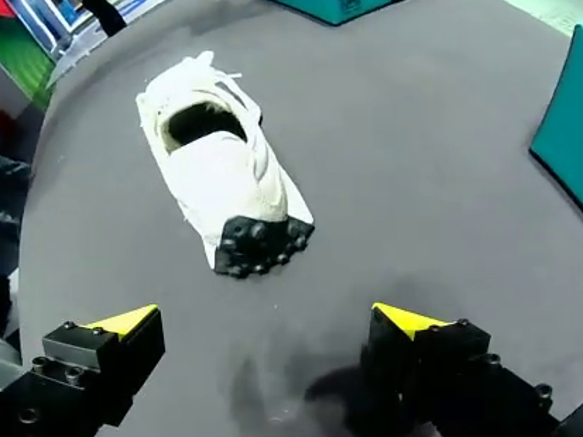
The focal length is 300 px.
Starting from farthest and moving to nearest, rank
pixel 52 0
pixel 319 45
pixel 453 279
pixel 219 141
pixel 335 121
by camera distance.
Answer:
1. pixel 52 0
2. pixel 319 45
3. pixel 335 121
4. pixel 453 279
5. pixel 219 141

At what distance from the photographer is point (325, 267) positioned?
22.5cm

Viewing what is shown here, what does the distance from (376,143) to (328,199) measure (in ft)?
0.243

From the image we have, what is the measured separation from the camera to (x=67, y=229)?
0.325 m

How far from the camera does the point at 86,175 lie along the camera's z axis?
368 mm

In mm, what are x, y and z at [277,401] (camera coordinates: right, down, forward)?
(-7, 129, 184)

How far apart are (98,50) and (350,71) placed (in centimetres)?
88.3

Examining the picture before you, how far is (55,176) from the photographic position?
1.311 feet

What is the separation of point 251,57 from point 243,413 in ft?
1.431

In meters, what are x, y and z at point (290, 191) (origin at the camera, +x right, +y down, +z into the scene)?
(-0.001, -0.024, 0.255)

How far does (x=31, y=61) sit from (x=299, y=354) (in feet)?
19.553

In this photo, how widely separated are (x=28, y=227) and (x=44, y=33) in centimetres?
663.5

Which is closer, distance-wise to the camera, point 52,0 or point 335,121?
point 335,121

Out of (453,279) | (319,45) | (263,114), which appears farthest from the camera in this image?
(319,45)

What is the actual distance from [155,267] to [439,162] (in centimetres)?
27.8

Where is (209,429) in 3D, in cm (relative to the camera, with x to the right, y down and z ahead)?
(-5.8, 16.2, 18.0)

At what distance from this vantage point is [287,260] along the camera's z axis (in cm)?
23.0

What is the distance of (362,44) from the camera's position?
0.348 meters

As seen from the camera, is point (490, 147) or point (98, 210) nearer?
point (490, 147)

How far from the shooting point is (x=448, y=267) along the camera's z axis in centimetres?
19.9

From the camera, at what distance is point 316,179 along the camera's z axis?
26.4cm

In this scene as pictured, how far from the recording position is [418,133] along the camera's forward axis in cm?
26.1

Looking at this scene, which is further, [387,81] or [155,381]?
[387,81]
